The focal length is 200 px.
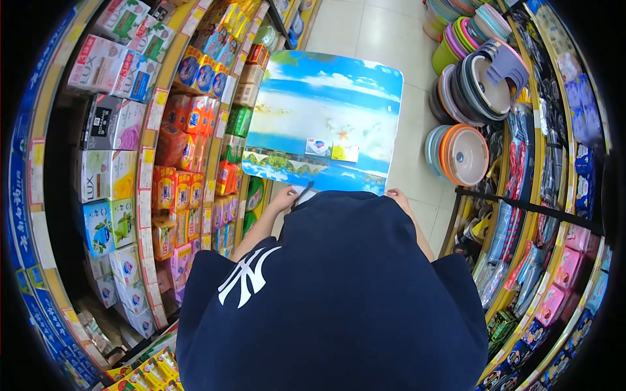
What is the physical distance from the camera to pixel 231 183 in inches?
29.36

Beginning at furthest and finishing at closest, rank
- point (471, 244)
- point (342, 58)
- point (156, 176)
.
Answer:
point (471, 244), point (342, 58), point (156, 176)

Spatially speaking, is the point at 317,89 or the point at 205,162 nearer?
the point at 205,162

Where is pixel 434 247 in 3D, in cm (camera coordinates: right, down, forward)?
(89.4, 34.0, 121.7)

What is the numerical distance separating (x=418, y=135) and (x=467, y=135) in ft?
1.09

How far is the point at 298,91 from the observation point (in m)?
0.73

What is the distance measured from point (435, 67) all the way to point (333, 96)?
96.9 cm

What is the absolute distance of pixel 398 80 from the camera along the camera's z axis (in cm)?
66.9

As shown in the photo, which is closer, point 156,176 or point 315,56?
point 156,176

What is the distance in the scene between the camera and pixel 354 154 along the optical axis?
0.72 meters

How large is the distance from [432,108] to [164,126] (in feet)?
4.55

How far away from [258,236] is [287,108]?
0.55 metres

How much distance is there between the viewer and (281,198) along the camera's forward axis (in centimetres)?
55.5

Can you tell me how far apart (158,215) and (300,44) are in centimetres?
128.7

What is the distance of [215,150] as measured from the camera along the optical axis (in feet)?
1.92

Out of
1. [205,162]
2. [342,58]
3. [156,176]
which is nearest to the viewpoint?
[156,176]

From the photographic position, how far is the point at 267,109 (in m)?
0.77

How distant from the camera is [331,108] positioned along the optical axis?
72.5cm

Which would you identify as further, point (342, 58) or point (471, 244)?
point (471, 244)

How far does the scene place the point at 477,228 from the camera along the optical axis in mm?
853

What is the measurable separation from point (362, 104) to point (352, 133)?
0.13 m

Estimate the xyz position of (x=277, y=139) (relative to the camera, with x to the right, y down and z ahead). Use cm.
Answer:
(-13.3, -24.4, 77.5)

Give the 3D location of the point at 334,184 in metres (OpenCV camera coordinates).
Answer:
(0.093, -0.061, 0.777)
